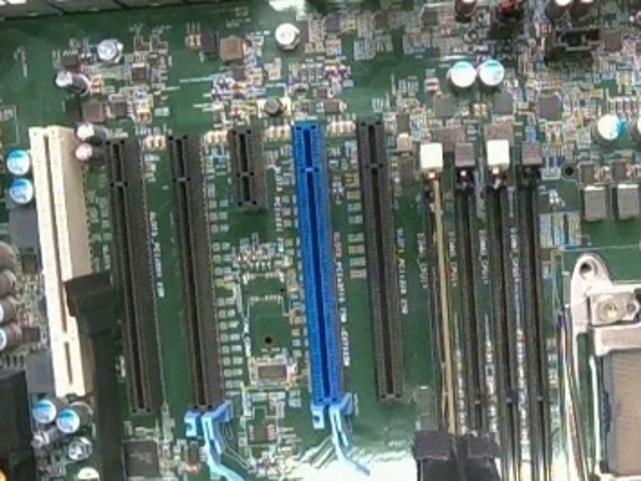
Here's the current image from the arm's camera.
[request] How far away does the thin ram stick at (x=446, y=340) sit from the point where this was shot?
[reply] Its depth is about 23.0 centimetres.
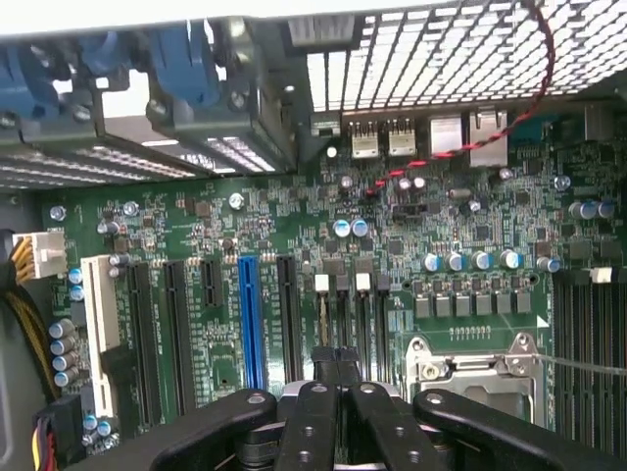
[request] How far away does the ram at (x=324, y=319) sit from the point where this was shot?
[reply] Its depth is about 20.7 centimetres.
